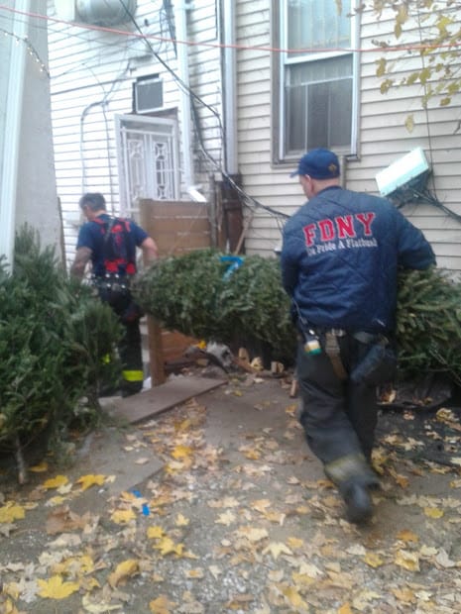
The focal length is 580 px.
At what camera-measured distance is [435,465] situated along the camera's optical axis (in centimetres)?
404

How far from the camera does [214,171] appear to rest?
794 centimetres

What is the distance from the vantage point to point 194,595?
2787 mm

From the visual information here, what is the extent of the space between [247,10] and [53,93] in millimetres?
4730

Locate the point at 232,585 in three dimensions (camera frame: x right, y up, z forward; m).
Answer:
(0.01, -1.37, 2.84)

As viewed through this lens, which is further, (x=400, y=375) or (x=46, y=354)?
(x=400, y=375)

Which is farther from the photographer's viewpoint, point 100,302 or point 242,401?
point 242,401

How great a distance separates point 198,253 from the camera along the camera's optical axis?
17.6ft

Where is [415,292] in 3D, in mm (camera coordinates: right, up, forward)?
(1198, 93, 3746)

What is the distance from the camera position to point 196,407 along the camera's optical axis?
16.6ft

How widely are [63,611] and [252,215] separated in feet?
19.0

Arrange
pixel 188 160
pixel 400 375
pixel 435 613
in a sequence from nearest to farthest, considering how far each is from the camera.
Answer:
pixel 435 613, pixel 400 375, pixel 188 160

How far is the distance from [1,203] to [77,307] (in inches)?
44.6

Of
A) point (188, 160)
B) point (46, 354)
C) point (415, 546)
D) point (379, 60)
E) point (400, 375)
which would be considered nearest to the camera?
point (415, 546)

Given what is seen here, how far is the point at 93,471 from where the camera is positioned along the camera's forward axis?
388 cm

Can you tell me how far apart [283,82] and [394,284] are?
183 inches

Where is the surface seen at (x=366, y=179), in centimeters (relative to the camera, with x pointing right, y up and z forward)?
(156, 146, 664)

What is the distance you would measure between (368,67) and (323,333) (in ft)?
13.9

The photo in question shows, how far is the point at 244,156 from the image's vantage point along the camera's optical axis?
770cm

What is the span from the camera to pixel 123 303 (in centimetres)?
571

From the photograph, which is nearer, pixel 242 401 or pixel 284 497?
pixel 284 497

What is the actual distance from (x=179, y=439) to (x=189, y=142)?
494 cm

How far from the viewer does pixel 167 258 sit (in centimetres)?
546
